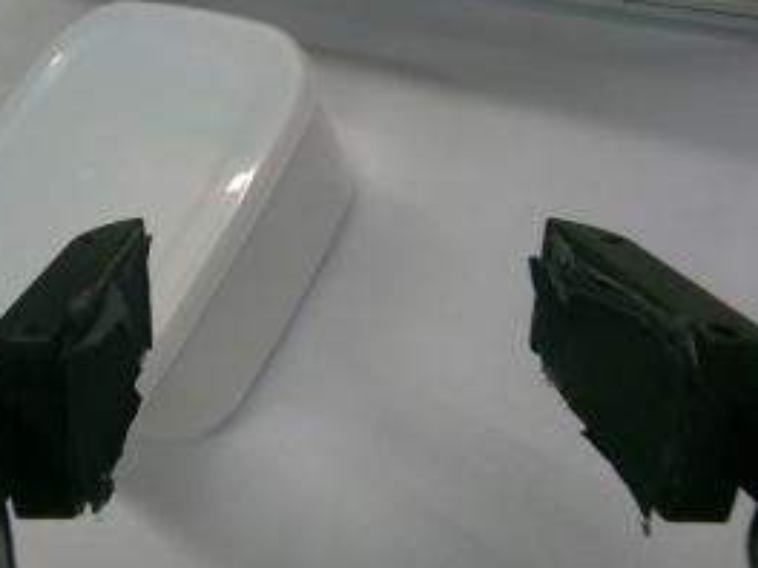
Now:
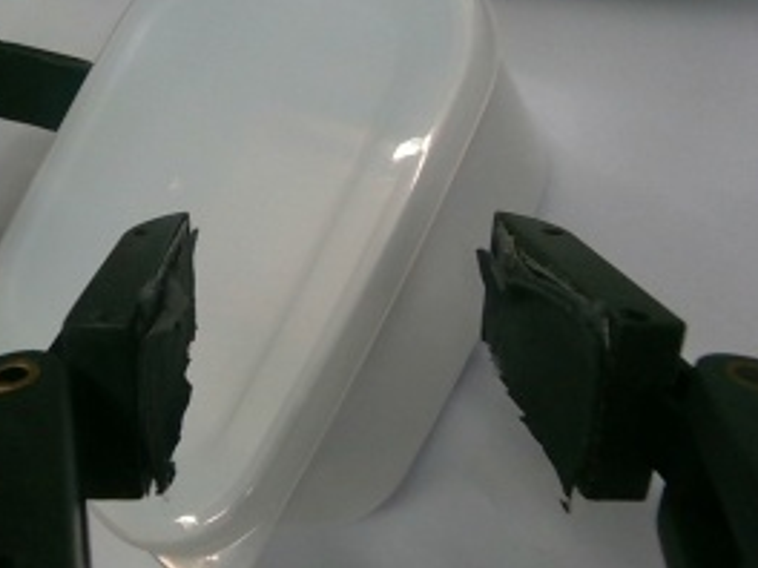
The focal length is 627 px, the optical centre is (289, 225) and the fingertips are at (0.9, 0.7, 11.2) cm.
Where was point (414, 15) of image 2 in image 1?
[259, 75]
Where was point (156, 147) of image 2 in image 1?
[68, 151]
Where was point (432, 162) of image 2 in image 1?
[260, 174]
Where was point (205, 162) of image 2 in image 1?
[106, 164]
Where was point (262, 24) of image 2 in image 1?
[154, 69]
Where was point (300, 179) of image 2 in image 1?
[174, 180]
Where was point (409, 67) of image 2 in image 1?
[252, 110]
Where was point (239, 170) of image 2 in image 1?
[131, 172]
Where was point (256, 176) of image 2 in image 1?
[144, 177]
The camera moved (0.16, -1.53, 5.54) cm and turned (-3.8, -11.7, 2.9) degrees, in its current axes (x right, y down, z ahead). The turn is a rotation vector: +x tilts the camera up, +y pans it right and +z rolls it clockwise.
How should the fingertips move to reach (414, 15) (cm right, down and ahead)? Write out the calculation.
In image 1: (259, 75)
Lens distortion: small
Corrected for the turn = (259, 75) rotated by (3.8, 11.7, -2.9) degrees = (380, 27)
Shift in x = 380 - 414 = -34 px
Pixels from centre = 380 - 289 = 91 px
Depth = (focal length × move right - pixels from centre × move ahead) / shift = (627 × 0.16 - 91 × 5.54) / (-34) = (100.32 - 504.14) / (-34) = -403.82 / (-34) = 11.9 cm
Right of the camera = (x - centre x) × depth / focal length = (414 - 289) × 11.9 / 627 = 2.4 cm
Down from the camera = (y - centre y) × depth / focal length = (15 - 225) × 11.9 / 627 = -4.0 cm
Offset = (right, down, depth) - fingertips = (2.4, -4.0, 11.9) - (0.9, 0.7, 11.2) = (1.5, -4.7, 0.7) cm
If I closed now, would that point be between the fingertips? no
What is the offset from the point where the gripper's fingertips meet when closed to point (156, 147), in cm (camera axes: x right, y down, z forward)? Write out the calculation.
In image 1: (68, 151)
Lens distortion: small
Corrected for the turn = (68, 151) rotated by (3.8, 11.7, -2.9) degrees = (198, 121)
Shift in x = 198 - 156 = 42 px
Pixels from centre = 198 - 289 = -91 px
Depth = (focal length × move right - pixels from centre × move ahead) / shift = (627 × 0.16 - (-91) × 5.54) / 42 = (100.32 - (-504.14)) / 42 = 604.46 / 42 = 14.4 cm
Right of the camera = (x - centre x) × depth / focal length = (156 - 289) × 14.4 / 627 = -3.1 cm
Down from the camera = (y - centre y) × depth / focal length = (147 - 225) × 14.4 / 627 = -1.8 cm
Offset = (right, down, depth) - fingertips = (-3.1, -1.8, 14.4) - (0.9, 0.7, 11.2) = (-4.0, -2.5, 3.2) cm
If I closed now, would that point be between the fingertips? no
